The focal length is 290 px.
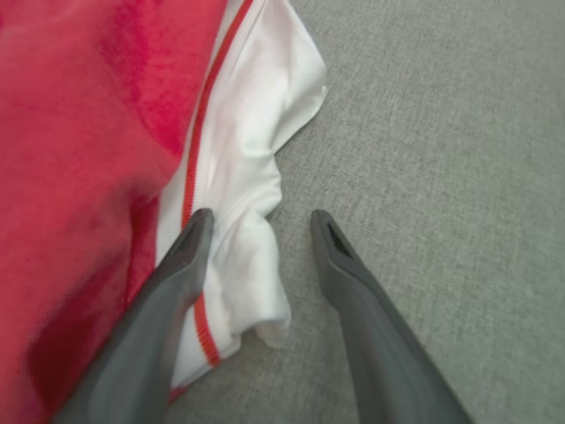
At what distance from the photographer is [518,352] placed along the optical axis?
4.03 inches

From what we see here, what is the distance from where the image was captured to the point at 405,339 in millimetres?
65

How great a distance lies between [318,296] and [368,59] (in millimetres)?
114

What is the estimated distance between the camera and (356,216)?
0.11m

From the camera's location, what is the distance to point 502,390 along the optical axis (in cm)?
9.7

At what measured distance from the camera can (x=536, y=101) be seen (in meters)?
0.15

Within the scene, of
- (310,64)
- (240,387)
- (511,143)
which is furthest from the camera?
(511,143)

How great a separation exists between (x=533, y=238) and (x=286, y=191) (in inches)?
3.89

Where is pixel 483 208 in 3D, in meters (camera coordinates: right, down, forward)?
(0.078, -0.001, 0.119)

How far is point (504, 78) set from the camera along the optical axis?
15.0 cm

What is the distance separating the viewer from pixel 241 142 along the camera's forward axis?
9.5 centimetres

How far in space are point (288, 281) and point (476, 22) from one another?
0.599ft

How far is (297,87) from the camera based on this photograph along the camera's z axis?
4.15 inches

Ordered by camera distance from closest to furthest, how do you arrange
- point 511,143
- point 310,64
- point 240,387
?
point 240,387
point 310,64
point 511,143

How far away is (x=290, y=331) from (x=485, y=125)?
12.5 centimetres

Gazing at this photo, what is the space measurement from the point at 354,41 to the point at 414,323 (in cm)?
13.1

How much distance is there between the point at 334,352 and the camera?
91 millimetres

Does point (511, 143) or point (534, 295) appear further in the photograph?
point (511, 143)

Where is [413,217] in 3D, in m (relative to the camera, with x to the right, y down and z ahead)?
(0.048, 0.002, 0.112)

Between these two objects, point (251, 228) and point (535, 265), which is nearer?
point (251, 228)

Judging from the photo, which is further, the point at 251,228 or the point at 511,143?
the point at 511,143

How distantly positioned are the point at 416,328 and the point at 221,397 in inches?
2.53

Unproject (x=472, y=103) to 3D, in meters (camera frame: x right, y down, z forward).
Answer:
(0.088, -0.050, 0.139)
